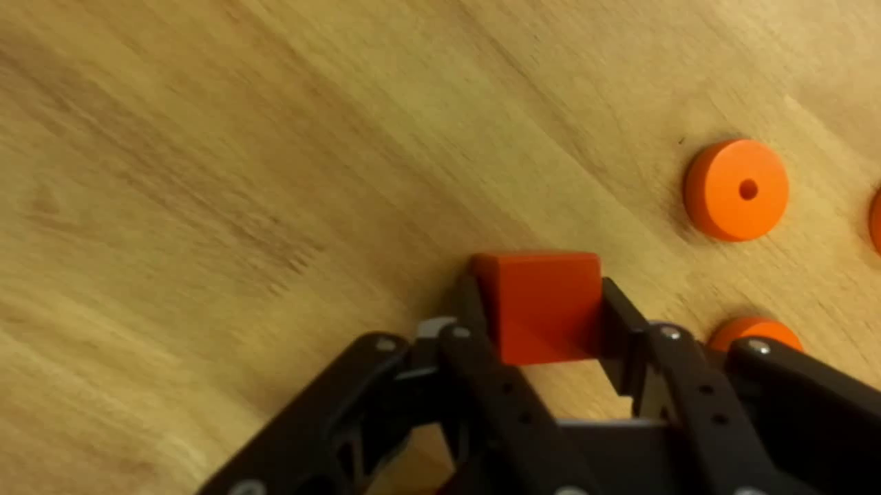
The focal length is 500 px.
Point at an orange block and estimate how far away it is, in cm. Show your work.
Position in the image: (539, 286)
Edges: (536, 253), (538, 363)
Apparent span = √((538 − 536)² + (363 − 253)²) = 110 px
True span ≈ 3.3 cm
Depth = focal length × true span ÷ apparent span = 500 × 3.3 ÷ 110 = 15.0 cm
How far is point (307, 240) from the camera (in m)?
0.16
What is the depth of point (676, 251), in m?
0.19
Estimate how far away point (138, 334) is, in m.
0.15
